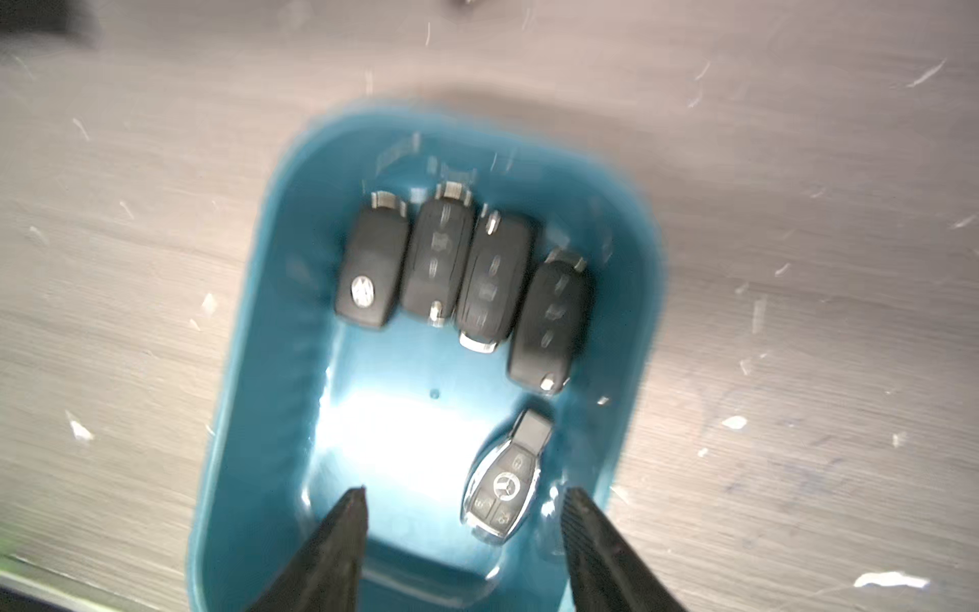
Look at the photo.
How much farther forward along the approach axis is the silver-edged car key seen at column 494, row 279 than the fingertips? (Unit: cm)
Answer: 10.1
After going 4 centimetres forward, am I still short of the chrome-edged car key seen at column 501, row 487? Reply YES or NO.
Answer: YES
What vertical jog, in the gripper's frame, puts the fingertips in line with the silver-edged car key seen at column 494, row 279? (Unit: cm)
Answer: up 2.2
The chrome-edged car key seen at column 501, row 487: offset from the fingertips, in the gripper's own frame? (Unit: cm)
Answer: right 1.3; down 7.6; forward 6.3
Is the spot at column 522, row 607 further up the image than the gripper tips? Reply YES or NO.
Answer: NO
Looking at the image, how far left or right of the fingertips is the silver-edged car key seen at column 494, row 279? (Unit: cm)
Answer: right 0.8
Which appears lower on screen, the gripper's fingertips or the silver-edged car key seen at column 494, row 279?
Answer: the gripper's fingertips
